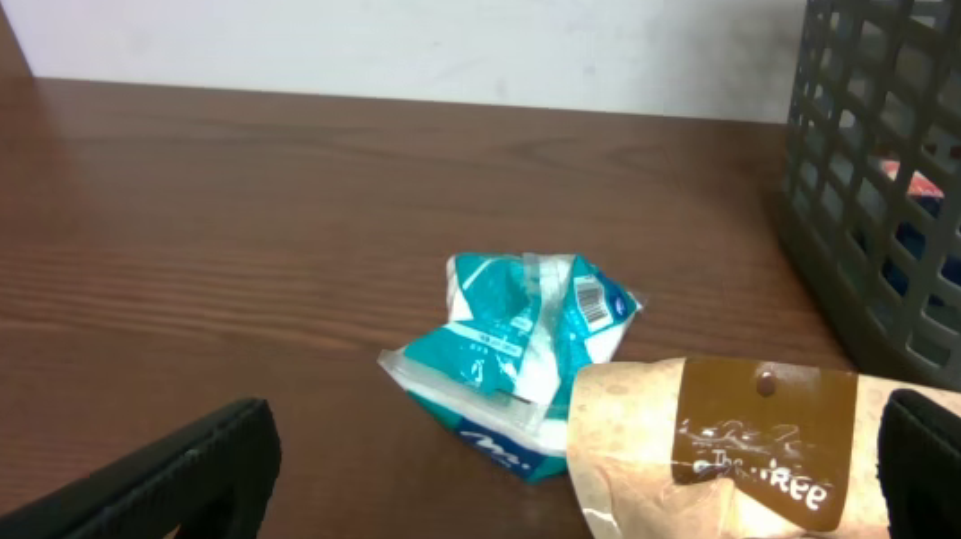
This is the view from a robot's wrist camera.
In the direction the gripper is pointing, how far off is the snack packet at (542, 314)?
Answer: 6.1 inches
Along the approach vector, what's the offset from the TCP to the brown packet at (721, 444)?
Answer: 3.8 inches
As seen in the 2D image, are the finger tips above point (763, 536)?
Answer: yes
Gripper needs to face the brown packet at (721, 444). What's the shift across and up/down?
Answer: 2.6 inches right, 4.1 inches down
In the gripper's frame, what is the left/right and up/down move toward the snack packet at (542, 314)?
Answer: 0.2 inches left, 3.2 inches down
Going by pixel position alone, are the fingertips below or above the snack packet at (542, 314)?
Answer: below
